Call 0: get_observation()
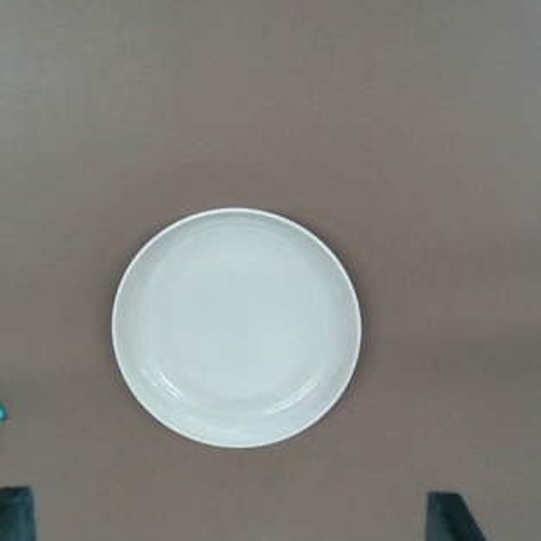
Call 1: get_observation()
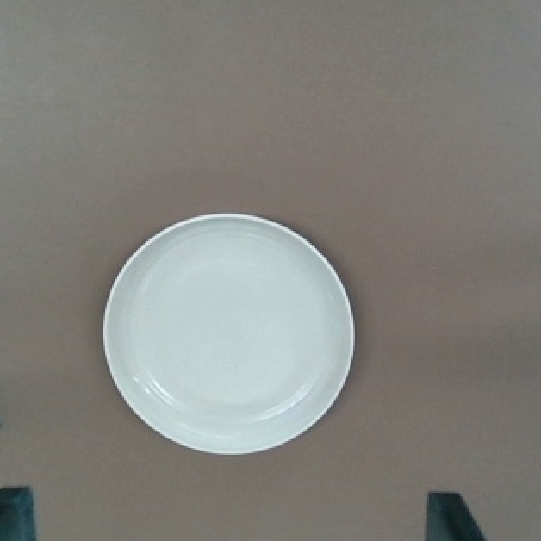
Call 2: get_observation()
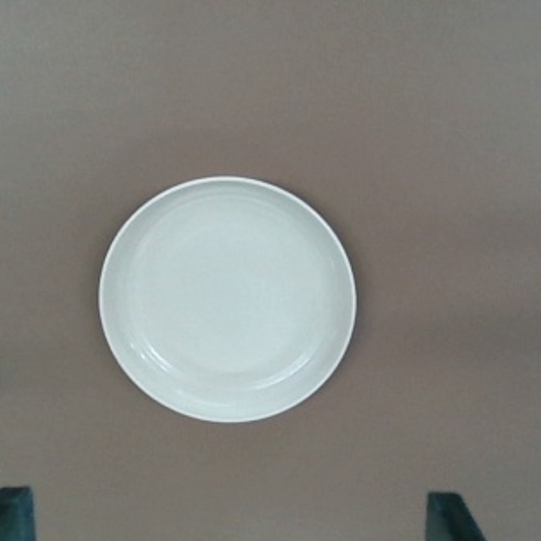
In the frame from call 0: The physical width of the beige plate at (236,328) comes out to 0.199 m.
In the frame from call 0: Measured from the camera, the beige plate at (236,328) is 0.552 m away.
